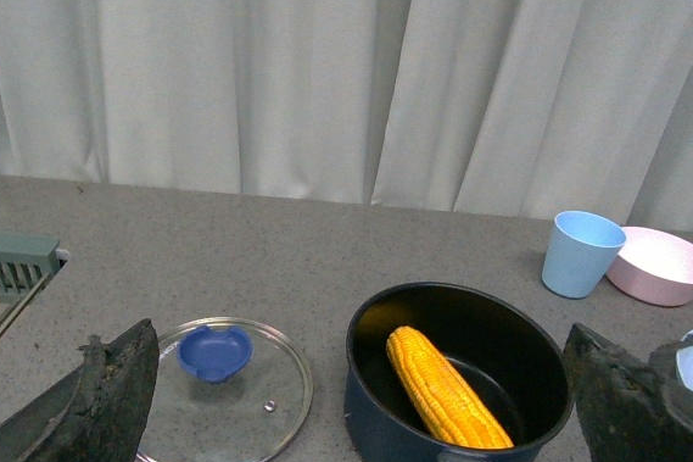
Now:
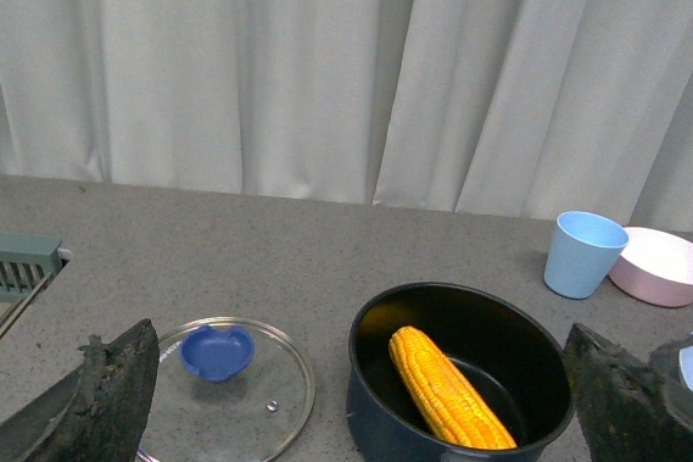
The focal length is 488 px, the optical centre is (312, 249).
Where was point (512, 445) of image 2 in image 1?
[508, 444]
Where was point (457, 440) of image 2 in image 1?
[454, 440]
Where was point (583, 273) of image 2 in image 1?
[581, 273]
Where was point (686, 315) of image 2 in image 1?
[684, 314]
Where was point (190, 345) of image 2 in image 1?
[188, 345]
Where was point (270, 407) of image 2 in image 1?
[268, 407]
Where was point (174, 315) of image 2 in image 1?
[172, 315]
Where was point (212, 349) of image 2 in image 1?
[209, 349]
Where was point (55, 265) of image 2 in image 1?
[53, 265]
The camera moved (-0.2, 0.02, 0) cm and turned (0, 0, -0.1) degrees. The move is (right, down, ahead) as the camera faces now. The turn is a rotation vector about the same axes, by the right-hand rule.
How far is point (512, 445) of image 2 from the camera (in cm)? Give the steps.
Match in image 1: (508, 444)
Lens distortion: small
Without the rotation = (508, 444) rotated by (0, 0, 0.1) degrees = (508, 444)
Disparity in x = 508 - 512 = -4 px, too small to triangulate
Depth: about 33.1 cm
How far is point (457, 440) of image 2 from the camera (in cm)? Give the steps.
Match in image 1: (454, 440)
Lens distortion: small
Without the rotation = (454, 440) rotated by (0, 0, 0.1) degrees = (454, 440)
Disparity in x = 454 - 457 = -3 px, too small to triangulate
Depth: about 33.7 cm
